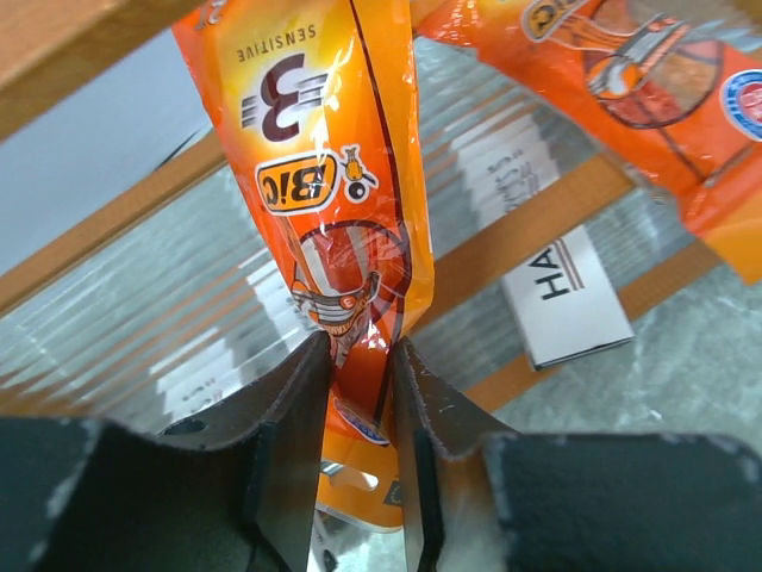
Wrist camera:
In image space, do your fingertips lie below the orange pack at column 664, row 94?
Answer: Yes.
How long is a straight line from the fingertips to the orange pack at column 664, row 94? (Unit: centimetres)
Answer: 13.2 centimetres, roughly.
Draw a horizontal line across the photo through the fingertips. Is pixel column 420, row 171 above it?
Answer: Yes.
